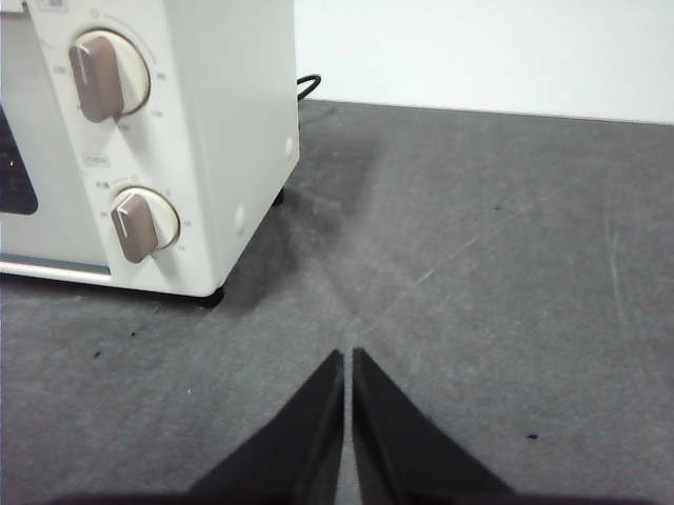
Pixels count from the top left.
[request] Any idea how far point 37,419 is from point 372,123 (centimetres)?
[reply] 48.4 cm
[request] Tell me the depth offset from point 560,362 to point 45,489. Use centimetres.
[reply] -7.1 cm
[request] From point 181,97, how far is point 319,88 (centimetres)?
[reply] 49.5 cm
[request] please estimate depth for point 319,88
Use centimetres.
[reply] 68.0 cm
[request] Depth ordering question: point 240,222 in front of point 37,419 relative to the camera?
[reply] No
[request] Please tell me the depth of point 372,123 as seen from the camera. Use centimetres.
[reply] 60.9 cm
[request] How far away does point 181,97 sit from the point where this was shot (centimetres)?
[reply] 21.4 cm
